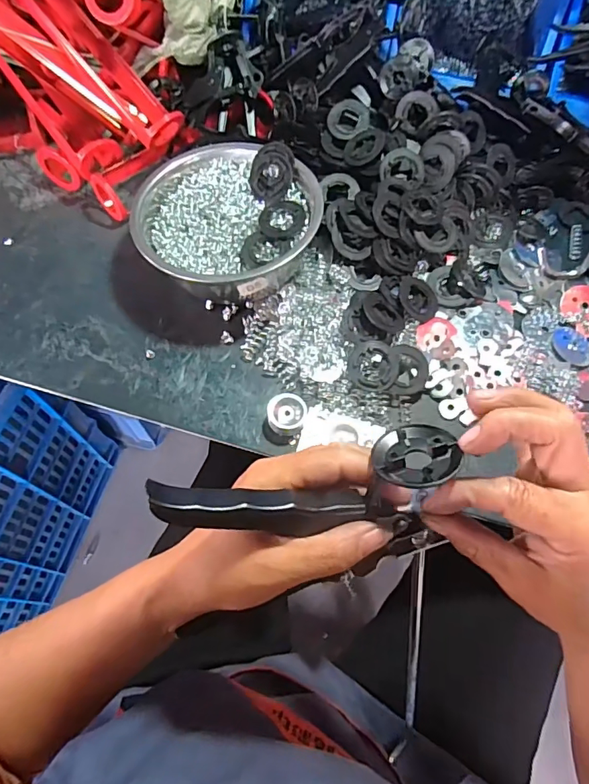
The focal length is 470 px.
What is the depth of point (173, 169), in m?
0.454
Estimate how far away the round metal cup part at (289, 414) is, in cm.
44.0
